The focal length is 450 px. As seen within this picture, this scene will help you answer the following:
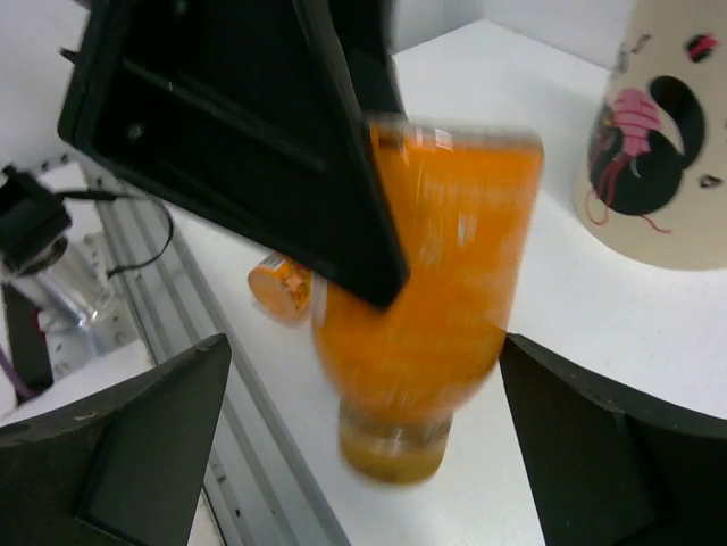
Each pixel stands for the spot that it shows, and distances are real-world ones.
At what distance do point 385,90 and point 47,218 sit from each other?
37.2 cm

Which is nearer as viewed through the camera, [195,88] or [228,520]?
[195,88]

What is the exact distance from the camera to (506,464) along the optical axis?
1.166 ft

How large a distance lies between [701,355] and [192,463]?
449 mm

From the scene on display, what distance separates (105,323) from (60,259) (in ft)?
0.258

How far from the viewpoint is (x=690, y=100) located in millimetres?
360

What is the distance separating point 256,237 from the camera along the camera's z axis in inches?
4.61

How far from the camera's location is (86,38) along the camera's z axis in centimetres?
9.8

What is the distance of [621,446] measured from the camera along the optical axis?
0.252ft

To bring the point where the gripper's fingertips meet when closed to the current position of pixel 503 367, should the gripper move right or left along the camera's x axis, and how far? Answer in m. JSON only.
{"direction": "right", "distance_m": 0.046}

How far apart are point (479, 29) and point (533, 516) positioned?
33.73 inches

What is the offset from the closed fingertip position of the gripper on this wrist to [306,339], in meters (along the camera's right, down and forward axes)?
(-0.061, 0.040, 0.300)

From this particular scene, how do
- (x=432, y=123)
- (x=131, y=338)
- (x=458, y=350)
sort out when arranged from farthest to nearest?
(x=432, y=123), (x=131, y=338), (x=458, y=350)

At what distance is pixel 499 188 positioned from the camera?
111mm

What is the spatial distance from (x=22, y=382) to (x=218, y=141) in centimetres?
46.6

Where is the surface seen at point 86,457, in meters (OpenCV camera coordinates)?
(-0.048, 0.031, 0.075)

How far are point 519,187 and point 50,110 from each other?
78.1 cm

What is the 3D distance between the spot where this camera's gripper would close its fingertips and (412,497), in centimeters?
25.1

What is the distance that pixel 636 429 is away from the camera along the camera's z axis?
73 mm

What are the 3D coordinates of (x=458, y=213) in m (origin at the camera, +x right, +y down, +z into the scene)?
(0.022, -0.015, 0.110)

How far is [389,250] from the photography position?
11.3 centimetres

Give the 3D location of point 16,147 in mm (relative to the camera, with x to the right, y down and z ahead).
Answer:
(-534, -195, 669)

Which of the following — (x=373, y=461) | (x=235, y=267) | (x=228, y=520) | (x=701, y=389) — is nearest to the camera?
(x=373, y=461)

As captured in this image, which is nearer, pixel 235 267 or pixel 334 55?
pixel 334 55

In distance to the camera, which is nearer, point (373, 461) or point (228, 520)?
point (373, 461)

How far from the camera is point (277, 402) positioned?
0.410m

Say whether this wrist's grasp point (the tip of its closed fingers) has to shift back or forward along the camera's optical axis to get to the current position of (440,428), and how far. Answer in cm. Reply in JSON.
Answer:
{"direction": "forward", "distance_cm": 2.0}
